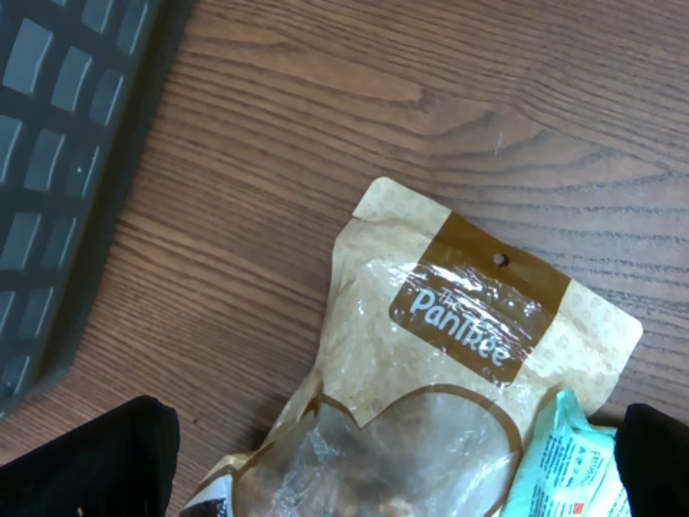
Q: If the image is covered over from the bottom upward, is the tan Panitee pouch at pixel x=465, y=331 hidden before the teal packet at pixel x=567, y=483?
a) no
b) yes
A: a)
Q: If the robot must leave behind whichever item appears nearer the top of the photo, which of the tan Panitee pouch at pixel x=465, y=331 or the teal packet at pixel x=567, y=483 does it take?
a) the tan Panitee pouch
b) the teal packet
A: b)
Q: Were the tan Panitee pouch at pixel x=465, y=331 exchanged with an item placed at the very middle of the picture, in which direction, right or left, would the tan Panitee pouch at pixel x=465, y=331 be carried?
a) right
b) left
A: b)
